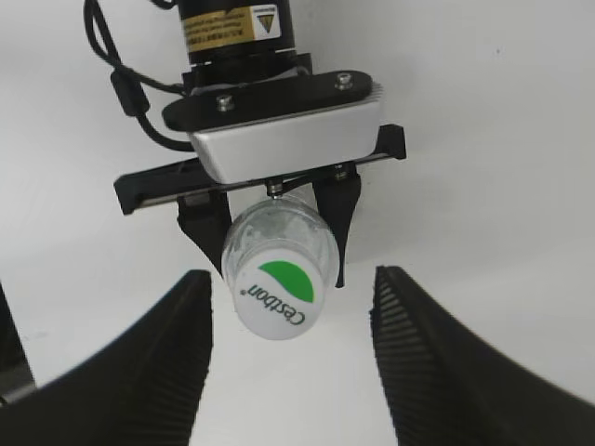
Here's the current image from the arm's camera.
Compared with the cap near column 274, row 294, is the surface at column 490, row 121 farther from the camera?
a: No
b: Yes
b
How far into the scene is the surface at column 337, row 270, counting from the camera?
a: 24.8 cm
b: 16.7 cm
a
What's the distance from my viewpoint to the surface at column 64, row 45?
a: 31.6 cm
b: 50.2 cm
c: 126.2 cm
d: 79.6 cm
a
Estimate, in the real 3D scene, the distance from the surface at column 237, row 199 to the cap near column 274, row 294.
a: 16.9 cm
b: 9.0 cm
a
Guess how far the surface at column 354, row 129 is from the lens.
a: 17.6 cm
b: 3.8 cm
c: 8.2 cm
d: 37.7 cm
a
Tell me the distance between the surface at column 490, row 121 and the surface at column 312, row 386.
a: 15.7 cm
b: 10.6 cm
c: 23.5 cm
c
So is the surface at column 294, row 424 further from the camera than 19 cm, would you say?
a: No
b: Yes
b
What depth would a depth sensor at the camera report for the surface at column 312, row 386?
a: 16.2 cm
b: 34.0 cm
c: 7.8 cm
b
